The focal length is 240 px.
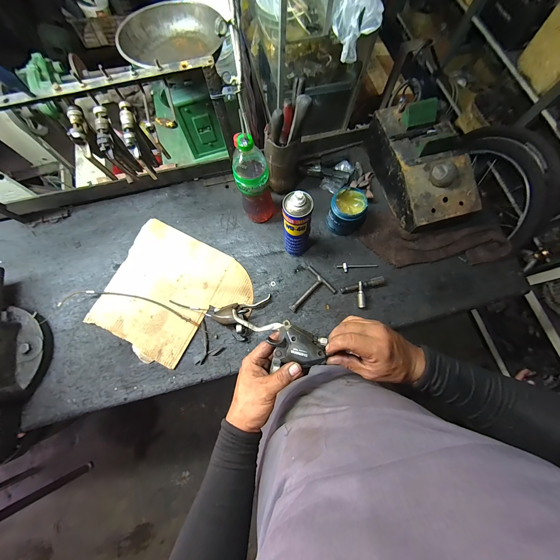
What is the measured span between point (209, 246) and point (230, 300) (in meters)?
0.169

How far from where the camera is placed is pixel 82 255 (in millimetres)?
693

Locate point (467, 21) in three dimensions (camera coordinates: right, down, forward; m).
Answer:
(0.969, -1.334, 1.245)

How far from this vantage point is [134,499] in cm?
123.0

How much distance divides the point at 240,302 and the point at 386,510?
50.5 centimetres

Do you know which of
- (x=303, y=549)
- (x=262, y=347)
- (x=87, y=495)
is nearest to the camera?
(x=303, y=549)

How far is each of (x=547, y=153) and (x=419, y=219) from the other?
0.949 metres

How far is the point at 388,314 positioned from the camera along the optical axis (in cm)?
63.7

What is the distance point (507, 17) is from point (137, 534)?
2989 millimetres

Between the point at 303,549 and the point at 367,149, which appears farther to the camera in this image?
the point at 367,149

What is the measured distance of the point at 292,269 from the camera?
2.208 feet

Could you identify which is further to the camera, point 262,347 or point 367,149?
point 367,149

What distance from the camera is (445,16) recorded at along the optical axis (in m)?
1.423

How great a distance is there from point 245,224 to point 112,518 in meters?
1.616

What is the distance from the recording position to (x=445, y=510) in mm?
189

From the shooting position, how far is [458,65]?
57.61 inches

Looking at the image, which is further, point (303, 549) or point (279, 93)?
point (279, 93)

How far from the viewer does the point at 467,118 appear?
1295 millimetres

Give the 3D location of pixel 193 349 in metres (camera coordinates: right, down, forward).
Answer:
(-0.228, 0.183, 0.633)

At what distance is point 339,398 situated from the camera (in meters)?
0.341

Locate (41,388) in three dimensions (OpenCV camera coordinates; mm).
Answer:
(-584, 266, 590)

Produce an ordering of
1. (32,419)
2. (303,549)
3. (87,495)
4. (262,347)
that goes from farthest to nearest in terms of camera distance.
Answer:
(87,495), (32,419), (262,347), (303,549)

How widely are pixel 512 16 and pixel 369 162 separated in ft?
3.623
